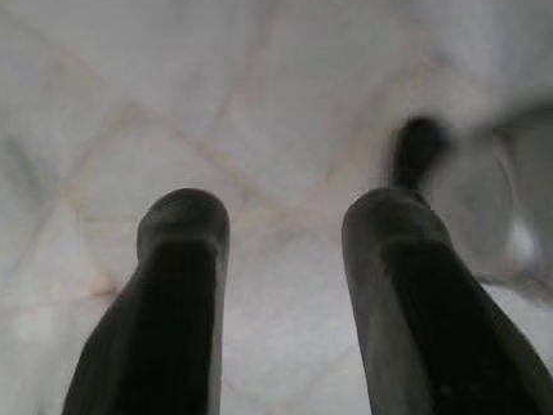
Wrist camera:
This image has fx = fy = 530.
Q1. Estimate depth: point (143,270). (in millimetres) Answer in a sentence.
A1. Measured from the camera, point (143,270) is 71 mm away.

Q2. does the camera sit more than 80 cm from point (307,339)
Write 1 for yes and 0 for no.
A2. 0

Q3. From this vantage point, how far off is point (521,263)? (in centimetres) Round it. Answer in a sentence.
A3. The z-distance from the camera to point (521,263) is 23 cm.

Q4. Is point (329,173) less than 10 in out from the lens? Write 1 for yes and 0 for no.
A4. 0

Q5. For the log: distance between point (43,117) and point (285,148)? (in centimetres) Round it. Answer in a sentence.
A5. The distance of point (43,117) from point (285,148) is about 28 cm.

